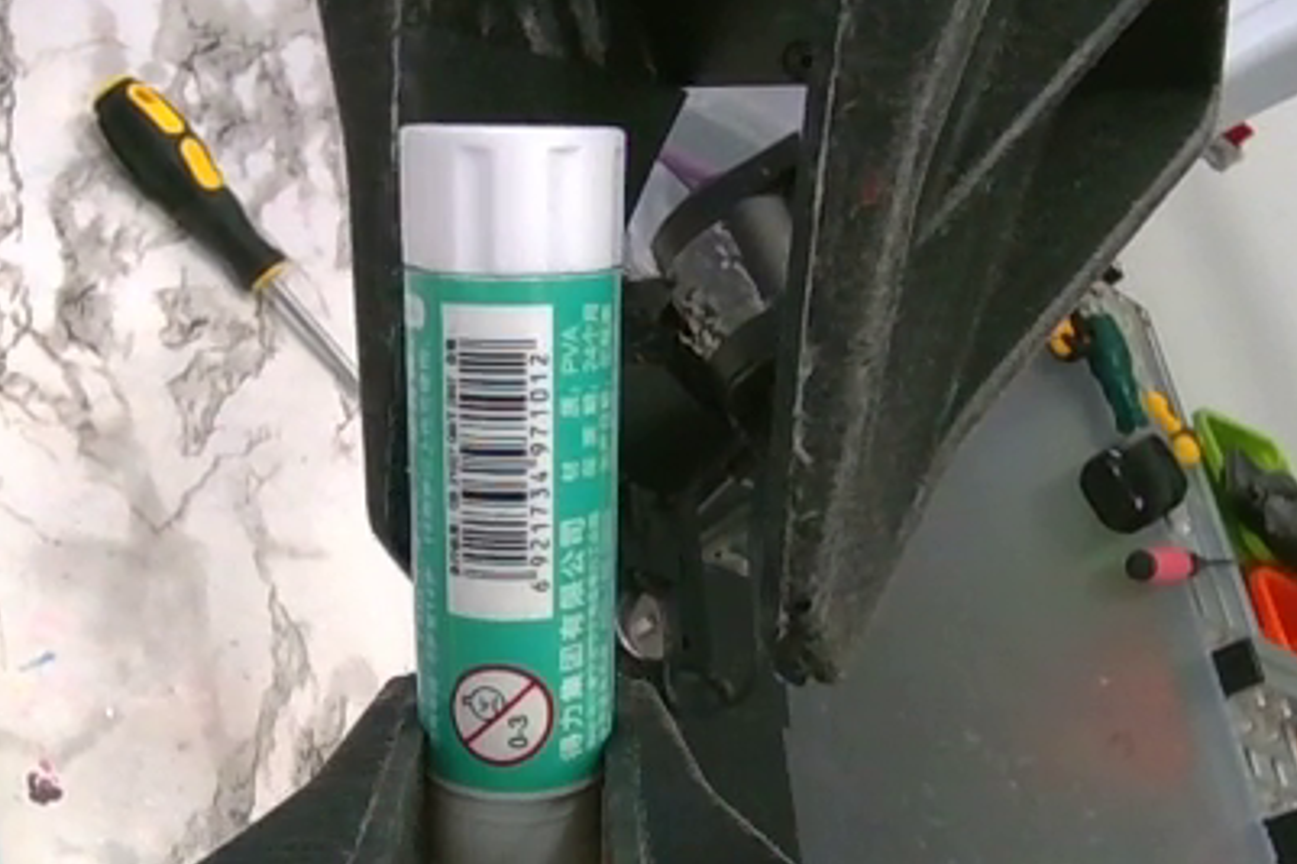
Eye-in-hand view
Query: Planning a pinch grasp: is the teal label narrower than the 0.03 m finger gap? Write 1 for yes and 0 for no.
Result: 1
Query: How long would the teal label be if I held it up to a ruler?
Result: ~0.047 m
Query: Which of these two is further from the camera: the yellow-and-black screwdriver, the teal label?
Result: the yellow-and-black screwdriver
Query: How far is the teal label at x=512, y=354 to the yellow-and-black screwdriver at x=166, y=160?
Result: ~0.373 m
